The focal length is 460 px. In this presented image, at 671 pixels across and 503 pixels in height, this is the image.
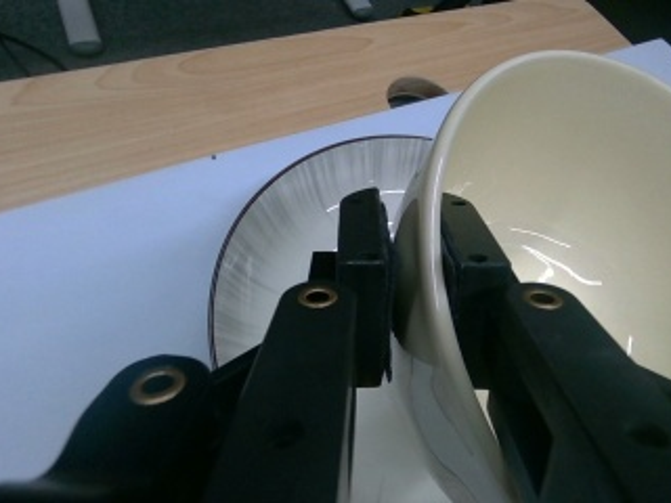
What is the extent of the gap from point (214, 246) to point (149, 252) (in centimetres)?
2.7

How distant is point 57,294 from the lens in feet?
0.632

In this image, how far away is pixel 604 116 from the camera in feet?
0.370

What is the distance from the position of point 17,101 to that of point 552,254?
0.921ft

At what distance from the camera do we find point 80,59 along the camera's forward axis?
1.170 m

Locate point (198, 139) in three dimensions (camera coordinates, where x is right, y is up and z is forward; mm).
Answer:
(-77, 64, 265)

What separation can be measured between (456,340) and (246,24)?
1445 millimetres

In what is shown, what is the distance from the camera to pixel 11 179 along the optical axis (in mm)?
235

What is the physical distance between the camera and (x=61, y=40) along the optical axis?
1191mm

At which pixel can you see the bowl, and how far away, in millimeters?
[609,210], 130 millimeters

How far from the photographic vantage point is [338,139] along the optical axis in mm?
253

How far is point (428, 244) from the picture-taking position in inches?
3.15

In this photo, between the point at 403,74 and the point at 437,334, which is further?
the point at 403,74

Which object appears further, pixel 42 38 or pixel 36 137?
pixel 42 38

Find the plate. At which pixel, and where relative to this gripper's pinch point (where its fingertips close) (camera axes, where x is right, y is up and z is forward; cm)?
(273,229), offset (-3.9, 0.5, 9.0)

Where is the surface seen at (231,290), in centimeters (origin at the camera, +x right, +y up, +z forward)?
(-3.9, -1.5, 17.5)

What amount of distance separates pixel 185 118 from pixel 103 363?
150 millimetres

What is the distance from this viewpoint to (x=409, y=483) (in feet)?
0.553

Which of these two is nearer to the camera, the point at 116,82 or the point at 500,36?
the point at 116,82
